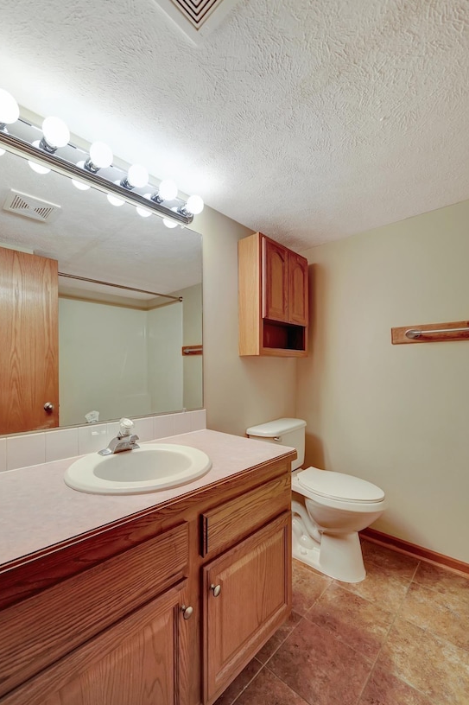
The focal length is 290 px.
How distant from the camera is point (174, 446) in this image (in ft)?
3.78

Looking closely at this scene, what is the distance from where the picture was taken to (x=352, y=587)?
148 cm

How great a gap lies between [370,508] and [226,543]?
3.04 ft

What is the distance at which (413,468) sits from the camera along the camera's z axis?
1.78m

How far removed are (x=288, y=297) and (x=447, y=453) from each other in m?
1.33

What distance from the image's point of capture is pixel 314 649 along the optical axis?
1.12 metres

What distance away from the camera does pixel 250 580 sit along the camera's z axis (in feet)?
3.17

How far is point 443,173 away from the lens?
148 centimetres

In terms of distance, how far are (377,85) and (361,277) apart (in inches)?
45.9

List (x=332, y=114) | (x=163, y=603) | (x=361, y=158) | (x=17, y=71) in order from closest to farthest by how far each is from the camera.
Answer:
1. (x=163, y=603)
2. (x=17, y=71)
3. (x=332, y=114)
4. (x=361, y=158)

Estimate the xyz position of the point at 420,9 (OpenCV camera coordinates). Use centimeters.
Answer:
(47, -87, 83)

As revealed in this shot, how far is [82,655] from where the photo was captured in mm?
548

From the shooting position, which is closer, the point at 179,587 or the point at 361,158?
the point at 179,587

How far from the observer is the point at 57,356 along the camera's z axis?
1.07 metres

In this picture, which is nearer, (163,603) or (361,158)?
(163,603)

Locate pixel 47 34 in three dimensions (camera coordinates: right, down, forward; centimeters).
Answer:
(-51, -86, 84)

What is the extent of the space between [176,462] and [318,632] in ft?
3.35

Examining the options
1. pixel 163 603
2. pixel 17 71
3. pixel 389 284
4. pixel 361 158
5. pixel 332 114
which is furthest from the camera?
pixel 389 284

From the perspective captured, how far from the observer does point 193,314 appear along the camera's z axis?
5.11ft

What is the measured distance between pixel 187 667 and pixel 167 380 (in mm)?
1040

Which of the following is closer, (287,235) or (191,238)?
(191,238)

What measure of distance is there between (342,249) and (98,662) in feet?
7.82

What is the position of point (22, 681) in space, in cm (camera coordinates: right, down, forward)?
(-40, 62, 48)
